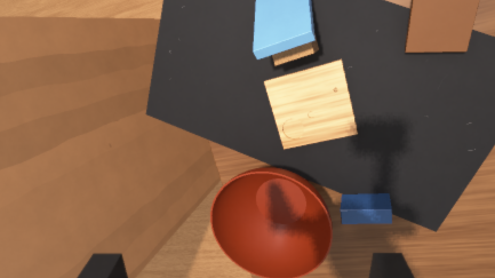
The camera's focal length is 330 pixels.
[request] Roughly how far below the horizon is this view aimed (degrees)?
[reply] Approx. 64 degrees
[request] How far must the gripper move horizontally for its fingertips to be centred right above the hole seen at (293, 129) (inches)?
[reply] Approx. 1.6 inches
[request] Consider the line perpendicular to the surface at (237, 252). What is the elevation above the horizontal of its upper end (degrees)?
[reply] Approx. 14 degrees
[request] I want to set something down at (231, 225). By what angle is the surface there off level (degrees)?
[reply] Approx. 63 degrees
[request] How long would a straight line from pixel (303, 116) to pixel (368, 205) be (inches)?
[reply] Approx. 5.2 inches
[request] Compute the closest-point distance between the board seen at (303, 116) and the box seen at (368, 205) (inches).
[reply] Approx. 3.1 inches
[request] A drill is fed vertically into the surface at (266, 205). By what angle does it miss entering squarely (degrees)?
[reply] Approx. 0 degrees
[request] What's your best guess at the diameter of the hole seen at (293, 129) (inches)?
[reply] Approx. 1.1 inches
